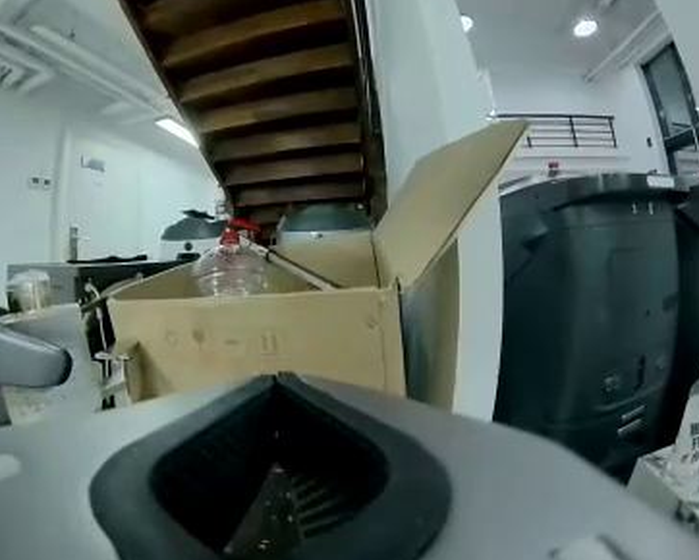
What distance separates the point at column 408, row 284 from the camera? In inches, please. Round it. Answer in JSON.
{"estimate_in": 14}
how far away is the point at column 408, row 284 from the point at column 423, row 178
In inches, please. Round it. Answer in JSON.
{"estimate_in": 14}
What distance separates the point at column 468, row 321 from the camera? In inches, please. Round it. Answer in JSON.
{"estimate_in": 24}
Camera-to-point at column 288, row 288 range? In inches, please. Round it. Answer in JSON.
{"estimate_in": 33}
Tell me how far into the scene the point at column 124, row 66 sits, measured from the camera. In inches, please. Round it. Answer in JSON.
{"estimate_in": 59}
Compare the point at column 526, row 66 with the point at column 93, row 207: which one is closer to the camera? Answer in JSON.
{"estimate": "point at column 93, row 207"}
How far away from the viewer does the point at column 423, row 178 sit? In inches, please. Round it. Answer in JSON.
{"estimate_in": 25}
